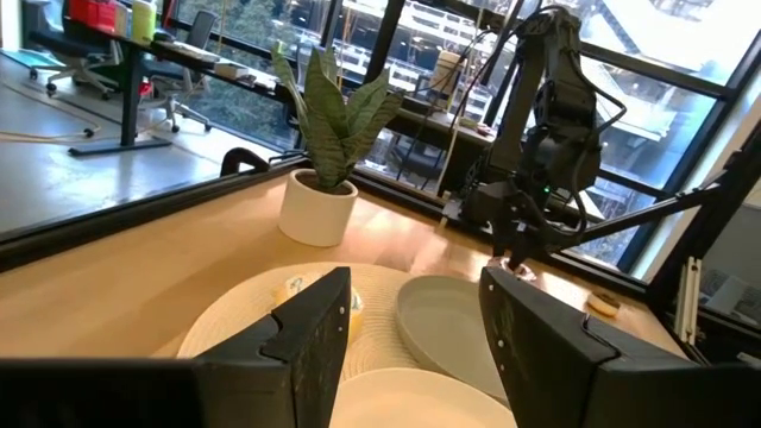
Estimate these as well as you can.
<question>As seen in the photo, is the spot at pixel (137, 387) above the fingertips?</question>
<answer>No.</answer>
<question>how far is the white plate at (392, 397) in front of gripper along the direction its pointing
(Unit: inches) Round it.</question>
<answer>Looks like 5 inches.</answer>
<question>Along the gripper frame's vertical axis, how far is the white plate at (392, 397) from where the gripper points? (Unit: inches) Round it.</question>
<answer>Move the gripper 6 inches down.</answer>
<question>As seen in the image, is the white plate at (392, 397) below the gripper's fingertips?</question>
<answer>Yes.</answer>
